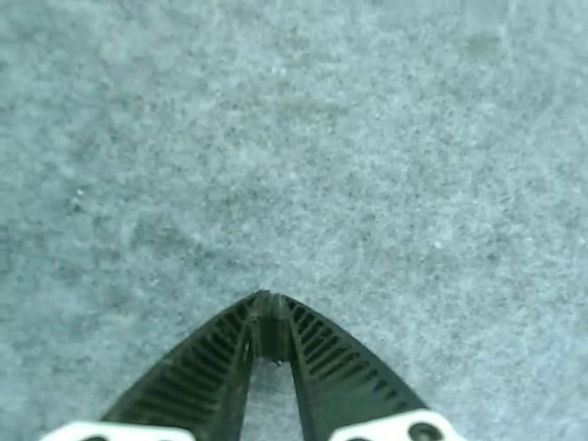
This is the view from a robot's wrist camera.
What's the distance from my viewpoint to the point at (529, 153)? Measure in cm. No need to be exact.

Depth: 14 cm.

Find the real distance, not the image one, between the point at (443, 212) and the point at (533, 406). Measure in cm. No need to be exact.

7 cm

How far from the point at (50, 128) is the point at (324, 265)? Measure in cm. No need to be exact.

approx 9 cm

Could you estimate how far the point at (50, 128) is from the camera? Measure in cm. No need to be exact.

Somewhere near 12 cm.

